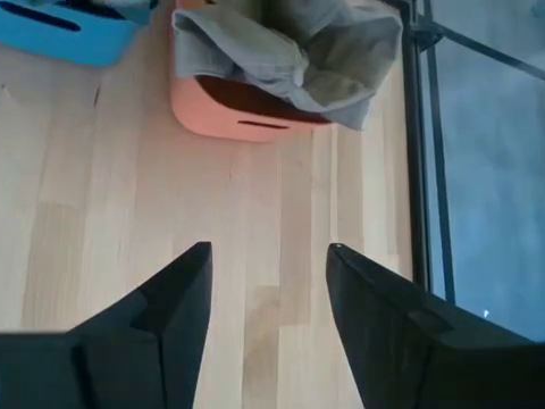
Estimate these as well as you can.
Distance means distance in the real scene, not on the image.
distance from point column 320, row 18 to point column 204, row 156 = 7.8 inches
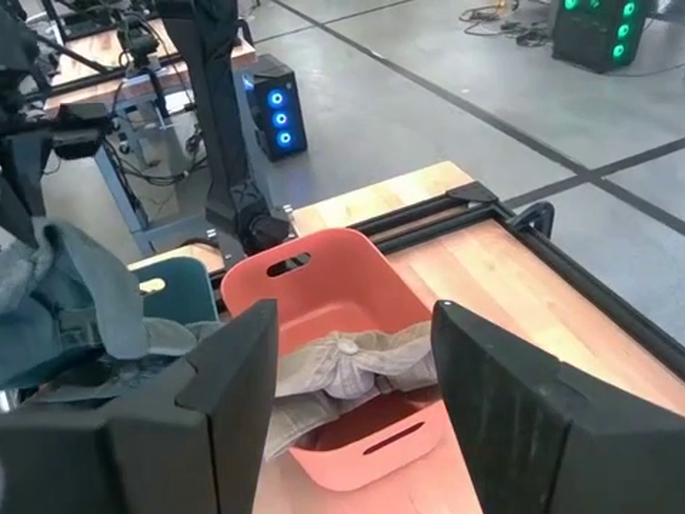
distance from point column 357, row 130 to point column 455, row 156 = 27.9 inches
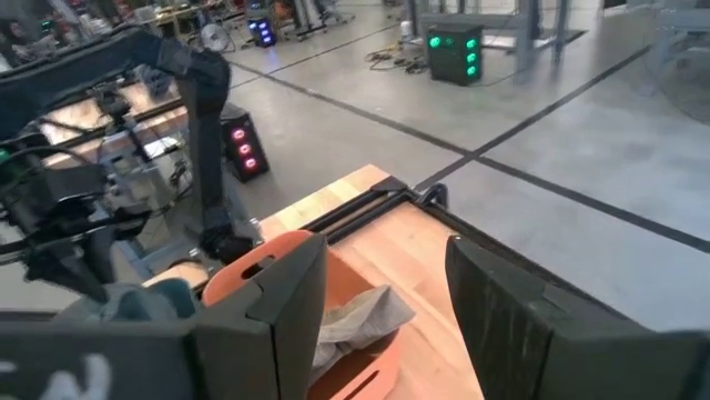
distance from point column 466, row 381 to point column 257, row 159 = 103.2 inches
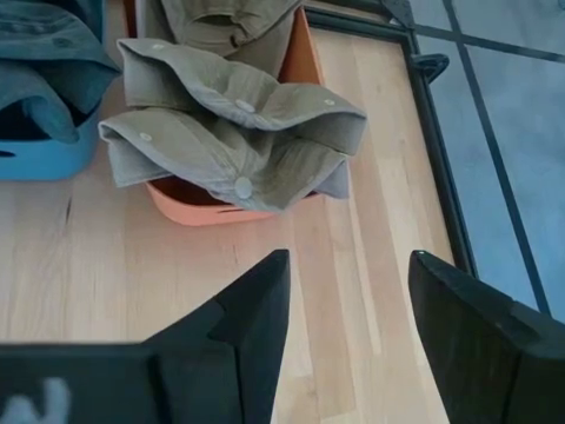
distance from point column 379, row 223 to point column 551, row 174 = 79.6 inches
